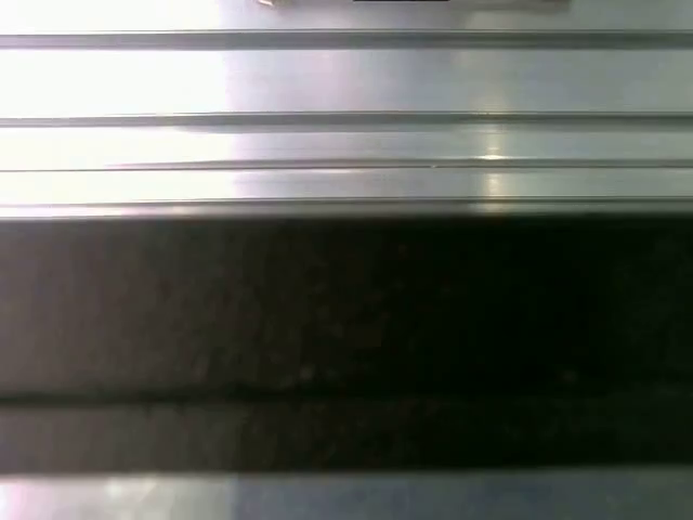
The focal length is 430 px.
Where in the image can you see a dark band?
[347, 314]

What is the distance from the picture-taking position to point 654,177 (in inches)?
7.87

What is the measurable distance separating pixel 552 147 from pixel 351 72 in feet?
0.329

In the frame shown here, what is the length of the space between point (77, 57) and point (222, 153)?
0.268 ft

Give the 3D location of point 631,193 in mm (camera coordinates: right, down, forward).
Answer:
(134, -33, 199)

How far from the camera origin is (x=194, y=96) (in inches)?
7.77

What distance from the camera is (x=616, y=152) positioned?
0.199 meters

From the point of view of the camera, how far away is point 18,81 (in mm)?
197

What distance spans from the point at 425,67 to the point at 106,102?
0.148 m

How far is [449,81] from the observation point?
0.652 feet

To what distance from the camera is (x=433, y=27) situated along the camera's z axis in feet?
0.654

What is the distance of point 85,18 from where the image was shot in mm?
198

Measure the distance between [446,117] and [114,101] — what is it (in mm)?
154

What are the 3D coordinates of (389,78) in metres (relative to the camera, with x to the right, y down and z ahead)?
(0.021, -0.086, 0.199)

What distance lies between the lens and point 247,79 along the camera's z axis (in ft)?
0.650
